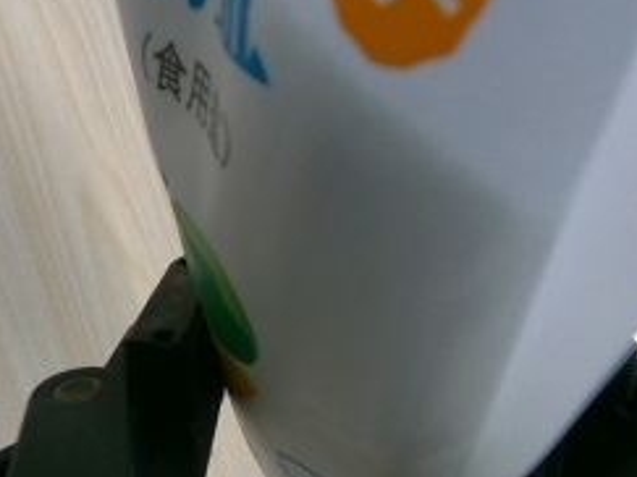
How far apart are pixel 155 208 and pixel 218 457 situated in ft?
0.379

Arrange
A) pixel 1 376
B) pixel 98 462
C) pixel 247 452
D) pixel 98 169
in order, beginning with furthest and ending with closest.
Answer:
pixel 247 452, pixel 98 169, pixel 1 376, pixel 98 462

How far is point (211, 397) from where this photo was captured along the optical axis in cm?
8.4

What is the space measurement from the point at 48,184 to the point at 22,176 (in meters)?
0.011

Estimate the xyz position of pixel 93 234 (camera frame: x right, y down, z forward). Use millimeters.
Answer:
(-82, -1, 205)

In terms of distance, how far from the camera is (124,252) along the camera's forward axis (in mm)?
219

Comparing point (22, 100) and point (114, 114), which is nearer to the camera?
point (22, 100)

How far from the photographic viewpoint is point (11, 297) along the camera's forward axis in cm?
16.6

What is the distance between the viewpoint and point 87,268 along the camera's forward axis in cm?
19.9

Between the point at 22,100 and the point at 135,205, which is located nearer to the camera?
the point at 22,100

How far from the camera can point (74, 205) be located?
0.651ft

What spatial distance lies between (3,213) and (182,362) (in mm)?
125

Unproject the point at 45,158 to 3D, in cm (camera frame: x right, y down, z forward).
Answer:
(-9.2, -2.7, 19.0)

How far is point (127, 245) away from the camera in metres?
0.222

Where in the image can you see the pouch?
(402, 203)

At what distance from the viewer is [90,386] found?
69 mm

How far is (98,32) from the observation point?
23.0 cm
